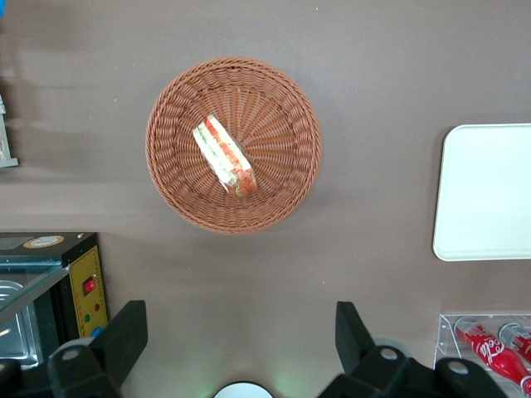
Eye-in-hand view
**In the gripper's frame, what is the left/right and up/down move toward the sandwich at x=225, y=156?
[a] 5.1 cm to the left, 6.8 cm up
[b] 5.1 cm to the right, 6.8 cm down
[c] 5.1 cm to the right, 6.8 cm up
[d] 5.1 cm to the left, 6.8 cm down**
a

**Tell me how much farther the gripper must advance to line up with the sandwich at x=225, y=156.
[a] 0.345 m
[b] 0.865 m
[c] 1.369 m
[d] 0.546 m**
a

